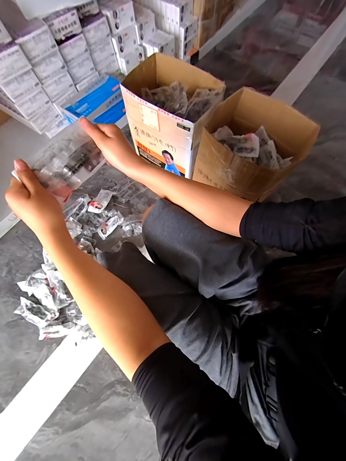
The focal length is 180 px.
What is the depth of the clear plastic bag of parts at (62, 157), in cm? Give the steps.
Endpoints: (42, 185), (91, 140)
Real size ≈ 10.9 cm
Size in pixels = sqrt((91 - 42)^2 + (185 - 140)^2) = 67 px
Depth = focal length * real size / size in pixels = 180 * 10.9 / 67 = 29.3 cm
